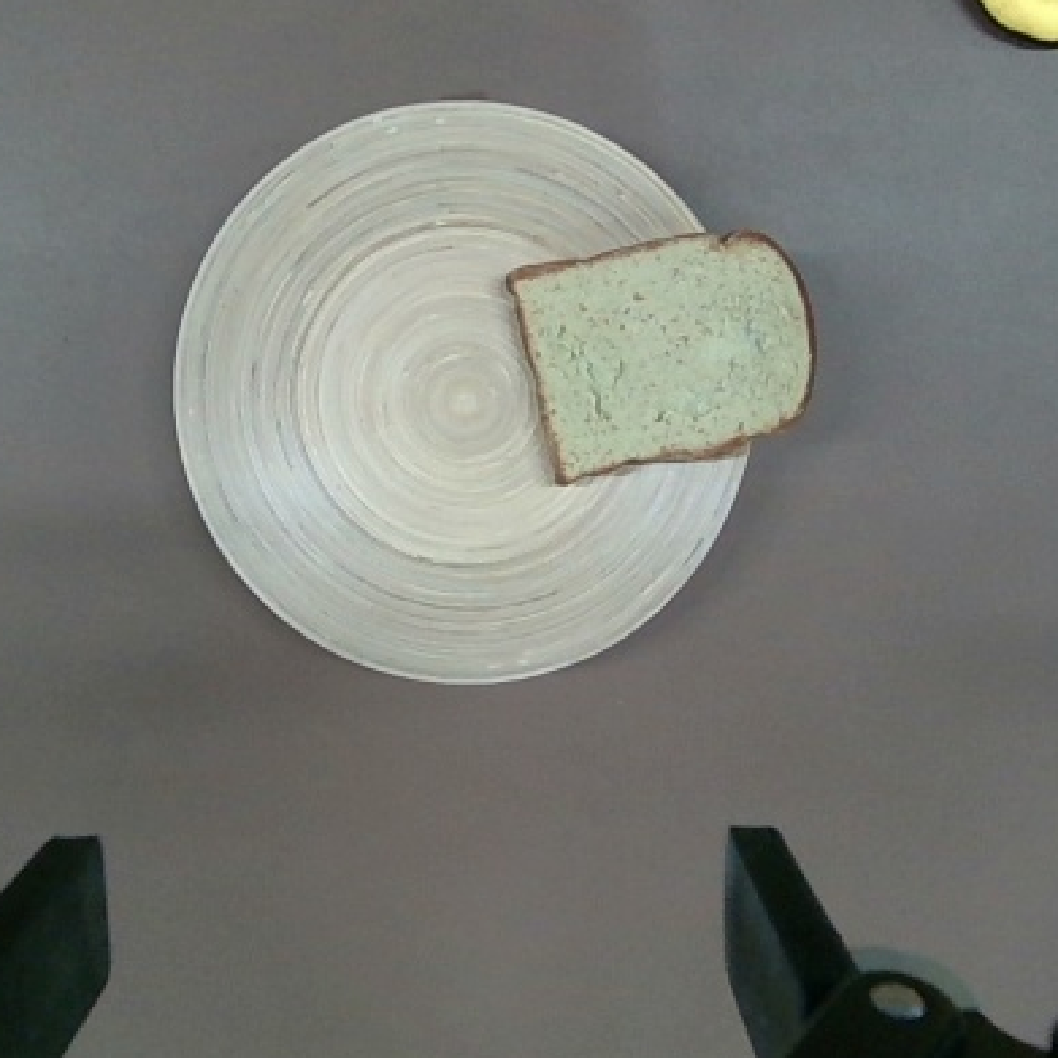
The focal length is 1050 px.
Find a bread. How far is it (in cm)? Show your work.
Pixel: (669, 347)
Edges: (534, 379), (810, 324)
Size in the image = √((810 - 534)² + (379 - 324)²) = 281 px
True size ≈ 14.0 cm
Distance from the camera = focal length · true size / size in the image = 1050 · 14.0 / 281 = 52.3 cm
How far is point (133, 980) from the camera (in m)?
0.63
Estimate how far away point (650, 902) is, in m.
0.61
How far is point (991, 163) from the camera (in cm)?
55.1
